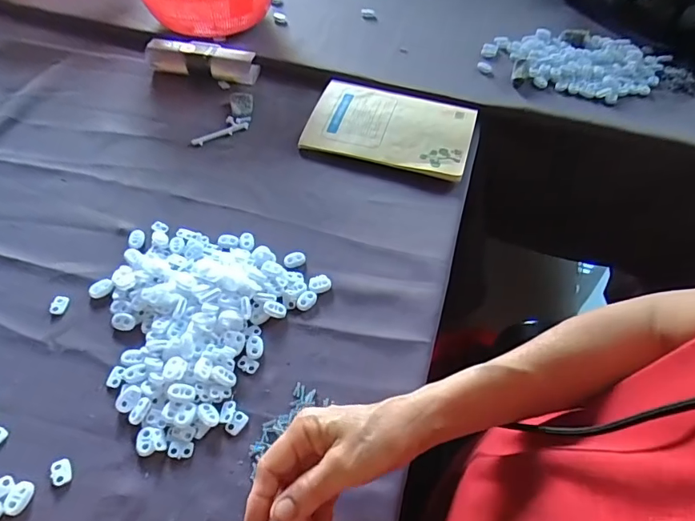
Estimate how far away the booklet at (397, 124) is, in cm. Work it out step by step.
Edges: (311, 113), (470, 146)
Real span ≈ 21.1 cm
Span in pixels = √((470 - 311)² + (146 - 113)²) = 162 px
Focal length ≈ 480 px
Distance = focal length × real span / span in pixels = 480 × 21.1 / 162 = 62.5 cm
